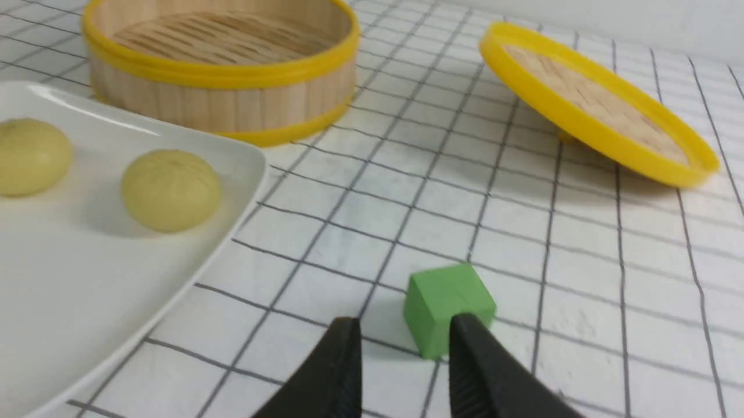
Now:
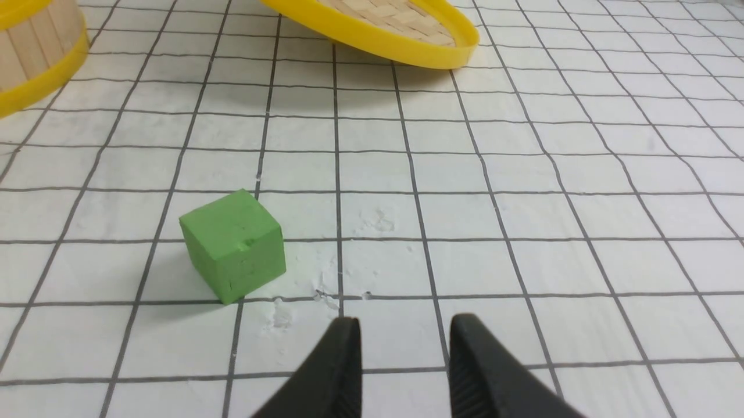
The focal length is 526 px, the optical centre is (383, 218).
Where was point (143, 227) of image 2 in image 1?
[367, 268]
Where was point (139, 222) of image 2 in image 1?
[365, 262]
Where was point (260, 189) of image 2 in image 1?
[471, 261]
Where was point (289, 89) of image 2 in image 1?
[511, 174]
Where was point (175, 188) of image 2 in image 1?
[399, 241]
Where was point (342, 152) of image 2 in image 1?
[552, 245]
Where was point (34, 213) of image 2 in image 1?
[288, 232]
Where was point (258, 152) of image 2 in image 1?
[474, 226]
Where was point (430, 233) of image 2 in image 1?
[632, 350]
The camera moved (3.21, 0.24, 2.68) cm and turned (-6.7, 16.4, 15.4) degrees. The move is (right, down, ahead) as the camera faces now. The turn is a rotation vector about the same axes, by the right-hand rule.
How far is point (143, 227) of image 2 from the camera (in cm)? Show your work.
In image 1: (367, 268)
Lens distortion: small
Corrected for the turn = (367, 268) rotated by (6.7, -16.4, -15.4) degrees = (219, 231)
Shift in x = 219 - 143 = 76 px
Pixels from centre = 219 - 383 = -164 px
Depth = (focal length * move right - pixels from centre * move ahead) / shift = (526 * 3.21 - (-164) * 2.68) / 76 = (1688.46 - (-439.52)) / 76 = 2127.98 / 76 = 28.0 cm
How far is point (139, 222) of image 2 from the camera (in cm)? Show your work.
In image 1: (365, 262)
Lens distortion: small
Corrected for the turn = (365, 262) rotated by (6.7, -16.4, -15.4) degrees = (215, 226)
Shift in x = 215 - 139 = 76 px
Pixels from centre = 215 - 383 = -168 px
Depth = (focal length * move right - pixels from centre * move ahead) / shift = (526 * 3.21 - (-168) * 2.68) / 76 = (1688.46 - (-450.24)) / 76 = 2138.7 / 76 = 28.1 cm
